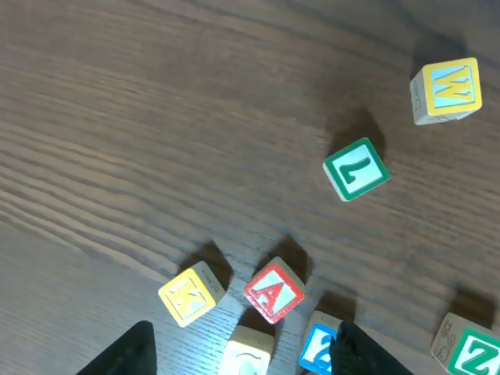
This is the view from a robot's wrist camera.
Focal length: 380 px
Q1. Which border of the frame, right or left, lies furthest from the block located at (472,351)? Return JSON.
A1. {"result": "left"}

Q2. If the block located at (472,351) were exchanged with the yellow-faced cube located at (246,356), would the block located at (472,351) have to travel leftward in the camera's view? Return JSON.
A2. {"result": "yes"}

